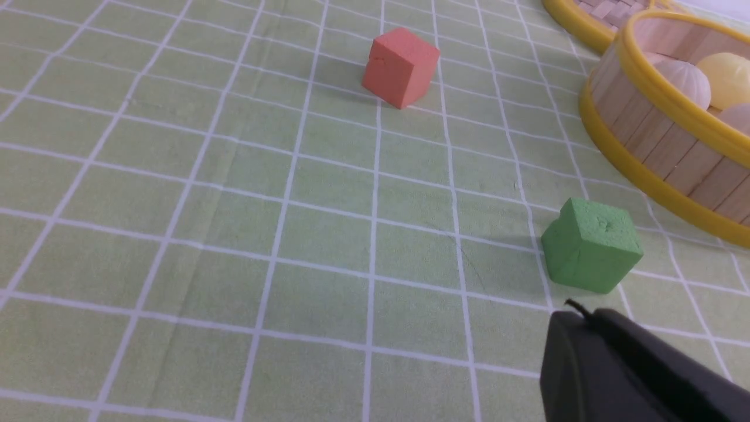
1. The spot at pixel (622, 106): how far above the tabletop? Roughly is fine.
roughly 32 millimetres
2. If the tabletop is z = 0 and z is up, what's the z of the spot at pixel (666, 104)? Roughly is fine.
roughly 54 millimetres
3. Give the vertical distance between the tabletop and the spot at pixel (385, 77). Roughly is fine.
roughly 16 millimetres
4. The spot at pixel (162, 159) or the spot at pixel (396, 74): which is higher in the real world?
the spot at pixel (396, 74)
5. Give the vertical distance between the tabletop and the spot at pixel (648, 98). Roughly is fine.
roughly 50 millimetres
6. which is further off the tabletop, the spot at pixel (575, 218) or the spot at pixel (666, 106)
the spot at pixel (666, 106)
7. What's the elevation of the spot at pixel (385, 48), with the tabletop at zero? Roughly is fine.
roughly 34 millimetres
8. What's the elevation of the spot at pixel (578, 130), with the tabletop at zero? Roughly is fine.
roughly 0 millimetres
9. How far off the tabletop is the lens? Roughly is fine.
roughly 196 millimetres
